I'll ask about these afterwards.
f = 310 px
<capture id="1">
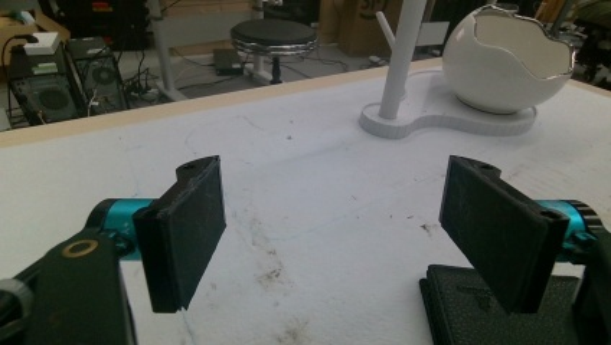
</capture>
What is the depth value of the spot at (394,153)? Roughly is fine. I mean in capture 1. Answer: about 0.31 metres
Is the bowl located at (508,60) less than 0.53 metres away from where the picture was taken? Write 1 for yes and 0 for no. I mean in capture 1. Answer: 1
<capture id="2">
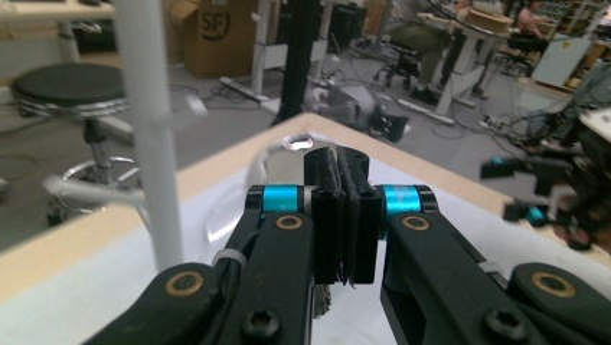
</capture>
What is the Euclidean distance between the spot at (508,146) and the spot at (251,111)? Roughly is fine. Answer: about 1.99 metres
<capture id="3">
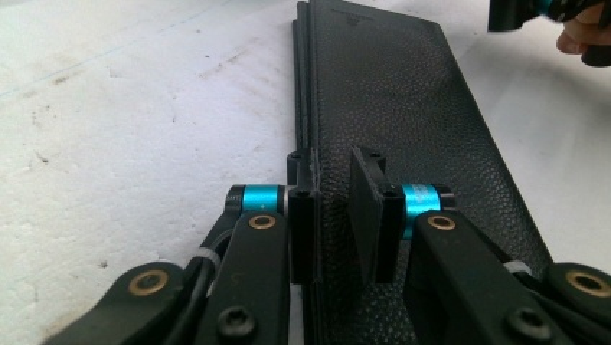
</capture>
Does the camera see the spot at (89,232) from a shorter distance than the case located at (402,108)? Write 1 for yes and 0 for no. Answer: 1
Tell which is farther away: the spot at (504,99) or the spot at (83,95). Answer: the spot at (504,99)
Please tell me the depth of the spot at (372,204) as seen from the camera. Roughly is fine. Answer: about 0.08 metres
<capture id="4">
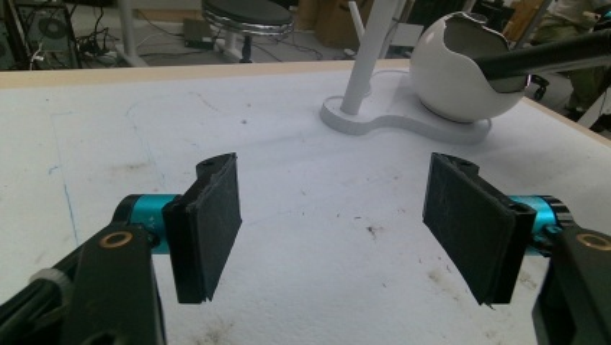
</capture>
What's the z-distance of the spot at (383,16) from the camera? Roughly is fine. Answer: about 0.27 metres
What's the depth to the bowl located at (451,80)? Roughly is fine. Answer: about 0.33 metres
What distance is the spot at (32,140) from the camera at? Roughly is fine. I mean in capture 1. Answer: about 0.28 metres
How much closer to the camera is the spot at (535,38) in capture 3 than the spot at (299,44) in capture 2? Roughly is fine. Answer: 0.97 metres
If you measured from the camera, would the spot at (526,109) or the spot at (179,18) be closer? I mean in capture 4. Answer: the spot at (526,109)
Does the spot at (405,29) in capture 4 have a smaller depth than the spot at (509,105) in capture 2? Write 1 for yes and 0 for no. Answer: 1
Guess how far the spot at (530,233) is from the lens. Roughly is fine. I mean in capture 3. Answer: about 0.12 metres
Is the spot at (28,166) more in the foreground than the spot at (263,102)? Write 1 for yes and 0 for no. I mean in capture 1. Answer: 1
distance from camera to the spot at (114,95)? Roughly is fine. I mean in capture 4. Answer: about 0.29 metres
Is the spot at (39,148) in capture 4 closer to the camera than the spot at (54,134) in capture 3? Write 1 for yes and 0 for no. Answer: 0
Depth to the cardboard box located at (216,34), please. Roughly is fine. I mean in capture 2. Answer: about 2.30 metres
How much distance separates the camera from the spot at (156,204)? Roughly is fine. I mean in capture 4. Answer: about 0.08 metres
